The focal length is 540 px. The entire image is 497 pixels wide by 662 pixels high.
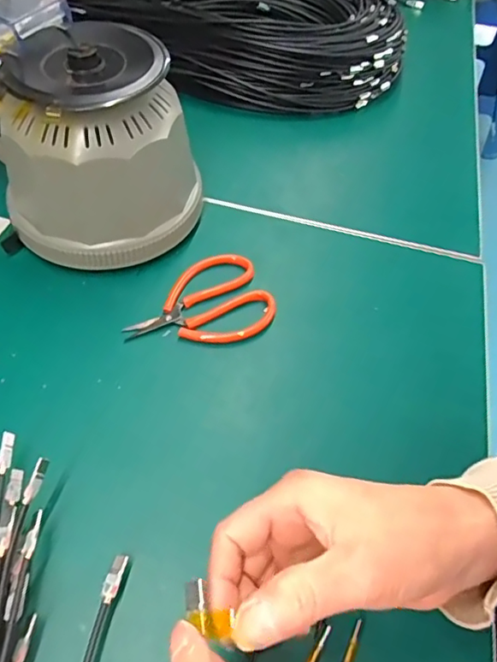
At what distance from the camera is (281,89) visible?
0.565 m

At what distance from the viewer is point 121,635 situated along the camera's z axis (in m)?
0.310

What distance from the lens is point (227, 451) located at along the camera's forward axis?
0.373 metres

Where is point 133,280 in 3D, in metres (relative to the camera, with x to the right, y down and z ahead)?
(-0.093, -0.042, 0.433)

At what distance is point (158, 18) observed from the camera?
1.889 feet

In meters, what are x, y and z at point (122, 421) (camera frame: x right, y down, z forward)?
(-0.085, 0.060, 0.378)

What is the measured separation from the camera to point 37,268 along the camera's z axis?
0.436 m

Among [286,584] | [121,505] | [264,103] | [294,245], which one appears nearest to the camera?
[286,584]

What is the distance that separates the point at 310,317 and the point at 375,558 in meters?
0.225

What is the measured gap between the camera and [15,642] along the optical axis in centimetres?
29.1

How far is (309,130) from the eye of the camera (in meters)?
0.604

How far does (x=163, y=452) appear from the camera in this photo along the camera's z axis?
37.1 cm

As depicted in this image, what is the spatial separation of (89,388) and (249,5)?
1.865 feet

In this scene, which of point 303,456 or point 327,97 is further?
point 327,97

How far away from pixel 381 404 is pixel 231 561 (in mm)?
174

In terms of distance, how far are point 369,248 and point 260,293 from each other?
11.5cm

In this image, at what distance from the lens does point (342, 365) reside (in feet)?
1.339

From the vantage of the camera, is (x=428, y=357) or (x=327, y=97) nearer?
(x=428, y=357)

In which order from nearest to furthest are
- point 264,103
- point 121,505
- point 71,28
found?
point 121,505 < point 71,28 < point 264,103

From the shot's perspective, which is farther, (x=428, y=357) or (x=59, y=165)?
(x=428, y=357)

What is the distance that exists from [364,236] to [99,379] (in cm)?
25.7

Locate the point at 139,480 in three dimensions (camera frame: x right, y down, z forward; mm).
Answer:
(-69, 93, 359)

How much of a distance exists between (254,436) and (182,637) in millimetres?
163
